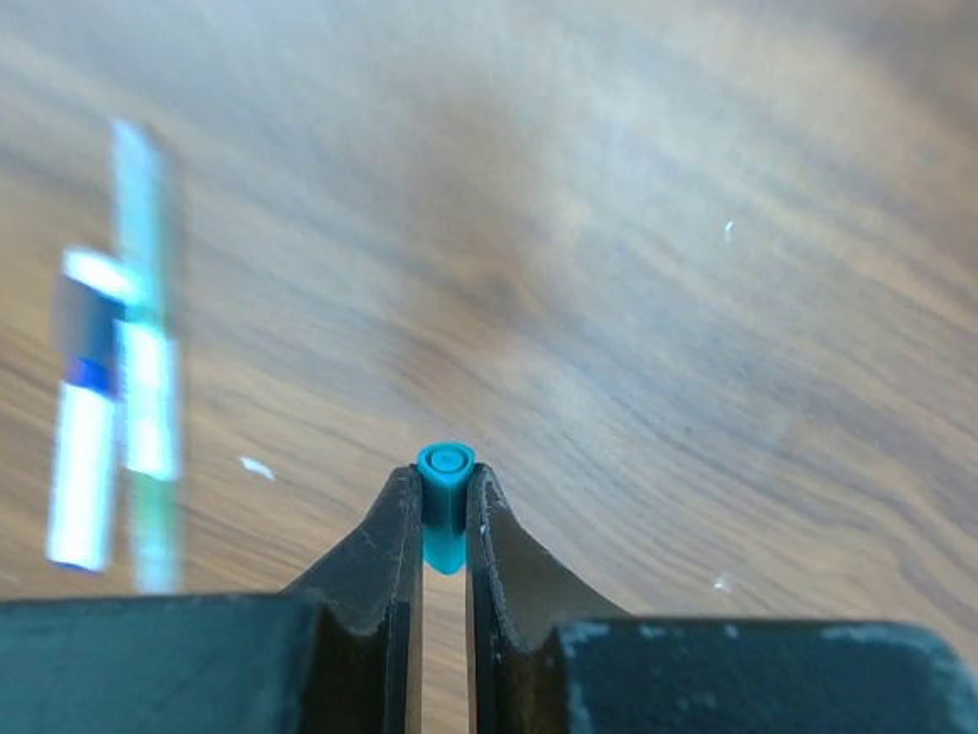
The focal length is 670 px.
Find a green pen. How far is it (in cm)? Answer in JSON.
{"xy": [144, 216], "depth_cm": 18.3}
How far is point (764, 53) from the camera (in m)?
0.166
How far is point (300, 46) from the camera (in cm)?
16.8
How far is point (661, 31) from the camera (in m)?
0.165
